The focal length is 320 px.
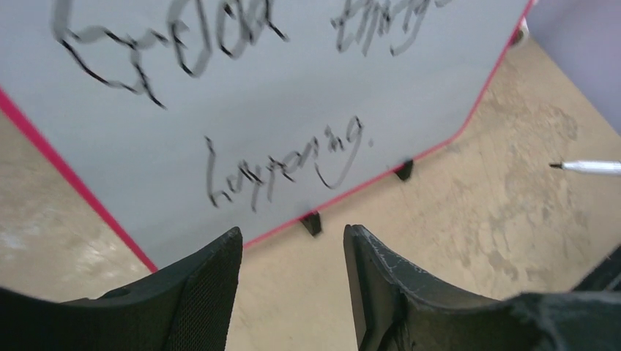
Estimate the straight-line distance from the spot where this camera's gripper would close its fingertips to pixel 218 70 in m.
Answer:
0.10

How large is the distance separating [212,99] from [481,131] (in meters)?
0.45

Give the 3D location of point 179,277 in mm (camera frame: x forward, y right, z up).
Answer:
(83, -36, -26)

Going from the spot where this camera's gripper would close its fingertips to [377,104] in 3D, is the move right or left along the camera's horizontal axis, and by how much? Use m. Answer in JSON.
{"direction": "right", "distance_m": 0.064}

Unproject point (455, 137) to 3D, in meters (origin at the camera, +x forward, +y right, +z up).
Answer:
(0.479, 0.215, 0.062)

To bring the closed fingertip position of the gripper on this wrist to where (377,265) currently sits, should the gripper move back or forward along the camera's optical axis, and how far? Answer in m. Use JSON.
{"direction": "back", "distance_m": 0.052}

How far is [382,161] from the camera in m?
0.37

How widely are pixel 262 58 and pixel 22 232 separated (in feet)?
1.00

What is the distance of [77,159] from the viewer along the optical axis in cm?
16.7

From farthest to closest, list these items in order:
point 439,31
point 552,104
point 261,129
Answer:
point 552,104 → point 439,31 → point 261,129

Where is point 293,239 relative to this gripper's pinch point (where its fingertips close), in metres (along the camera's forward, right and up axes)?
(0.213, -0.017, -0.046)

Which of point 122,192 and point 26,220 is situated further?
point 26,220

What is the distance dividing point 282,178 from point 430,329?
9.25 inches

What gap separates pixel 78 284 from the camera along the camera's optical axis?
29.6cm

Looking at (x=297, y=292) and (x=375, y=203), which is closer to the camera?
(x=297, y=292)

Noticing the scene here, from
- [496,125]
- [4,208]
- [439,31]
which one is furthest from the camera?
[496,125]

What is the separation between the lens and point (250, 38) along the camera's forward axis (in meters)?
0.17

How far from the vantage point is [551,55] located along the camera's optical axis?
65.7 centimetres

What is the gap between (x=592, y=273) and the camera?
438 mm

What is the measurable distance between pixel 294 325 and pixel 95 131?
0.26 metres

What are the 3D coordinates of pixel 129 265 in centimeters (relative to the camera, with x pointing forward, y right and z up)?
(31.1, -18.5, -8.7)

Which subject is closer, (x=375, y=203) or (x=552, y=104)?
(x=375, y=203)

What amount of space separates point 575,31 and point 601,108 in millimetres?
161

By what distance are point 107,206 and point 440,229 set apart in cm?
36.7

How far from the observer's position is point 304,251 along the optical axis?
0.36 metres

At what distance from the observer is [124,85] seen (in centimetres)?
15.5

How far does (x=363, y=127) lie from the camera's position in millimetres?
298
